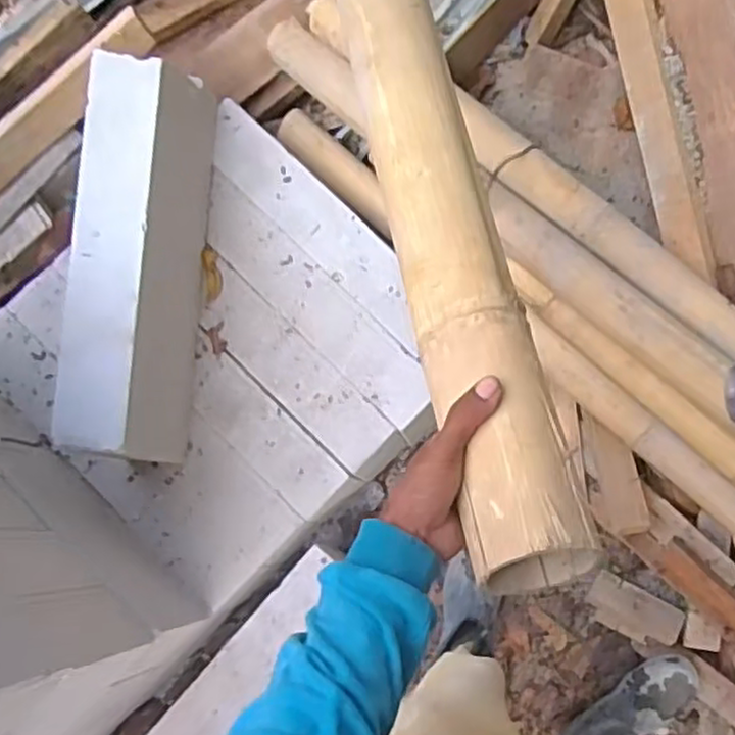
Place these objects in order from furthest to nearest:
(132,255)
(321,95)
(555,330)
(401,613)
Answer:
(321,95)
(555,330)
(132,255)
(401,613)

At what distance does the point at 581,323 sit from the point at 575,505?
0.701 m

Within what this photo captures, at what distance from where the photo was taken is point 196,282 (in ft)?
3.917

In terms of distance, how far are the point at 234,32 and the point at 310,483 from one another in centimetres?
80.2

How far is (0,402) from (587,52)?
1.160 m

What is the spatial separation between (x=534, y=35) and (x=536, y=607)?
101.0 cm

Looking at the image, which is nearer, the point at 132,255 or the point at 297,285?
the point at 132,255

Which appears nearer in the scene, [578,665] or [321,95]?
[578,665]

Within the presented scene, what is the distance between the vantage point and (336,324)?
1.186 m

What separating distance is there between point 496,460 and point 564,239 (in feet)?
2.315

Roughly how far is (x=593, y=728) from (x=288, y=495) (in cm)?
58.2

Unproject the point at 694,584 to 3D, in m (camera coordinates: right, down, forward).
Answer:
(0.529, 0.352, 1.102)

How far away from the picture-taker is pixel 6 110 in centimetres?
125.8

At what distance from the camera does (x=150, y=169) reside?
3.532ft

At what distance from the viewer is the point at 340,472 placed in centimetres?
114.5

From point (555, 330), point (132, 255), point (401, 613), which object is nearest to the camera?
point (401, 613)

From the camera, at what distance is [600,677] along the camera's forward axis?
117.8 centimetres

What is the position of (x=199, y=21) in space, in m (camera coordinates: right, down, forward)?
(-0.279, -0.586, 1.415)

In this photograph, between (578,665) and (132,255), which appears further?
(578,665)

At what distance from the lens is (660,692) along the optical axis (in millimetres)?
1100

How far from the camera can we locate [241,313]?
3.958ft

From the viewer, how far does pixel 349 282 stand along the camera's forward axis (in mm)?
1193

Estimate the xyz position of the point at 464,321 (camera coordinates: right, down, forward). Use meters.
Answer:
(0.073, -0.029, 0.532)
